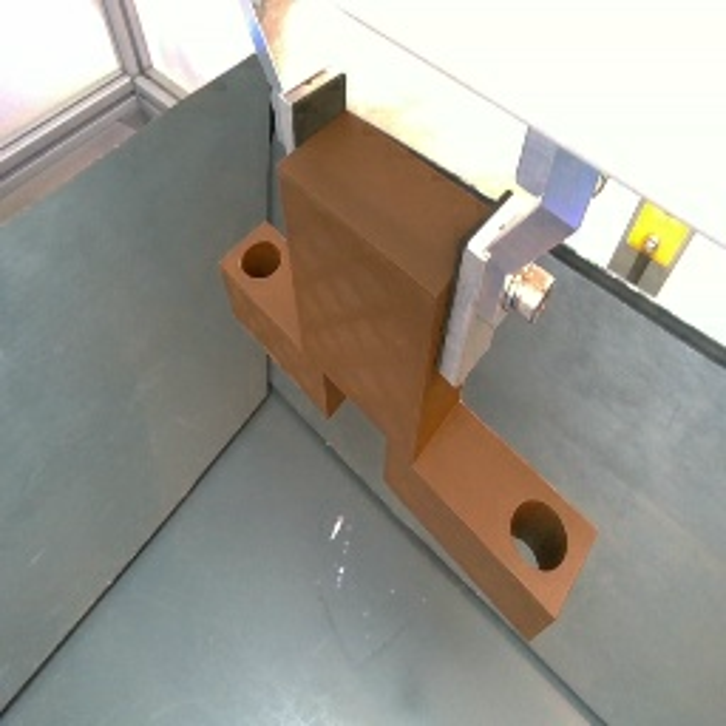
Q: What's the distance from my viewpoint to the spot at (333, 469), in millimeters? A rough figure will do.
A: 412 mm
Q: What's the extra depth of the spot at (157, 392) beyond the spot at (633, 492), in millimeters? A rough figure will do.
A: 73 mm
Q: Checking: how far is the spot at (557, 582) from my camera right now, in millimeters? A rough figure will do.
A: 156 mm
Q: Given the spot at (285, 523) and the spot at (446, 523), return the one closer to the camera.
A: the spot at (446, 523)
